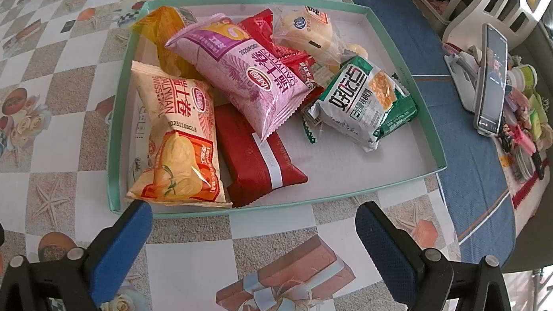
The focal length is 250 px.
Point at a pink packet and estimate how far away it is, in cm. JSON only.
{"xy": [257, 84], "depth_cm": 15.1}
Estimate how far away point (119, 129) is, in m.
0.178
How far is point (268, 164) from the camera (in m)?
0.167
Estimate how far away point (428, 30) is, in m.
0.338
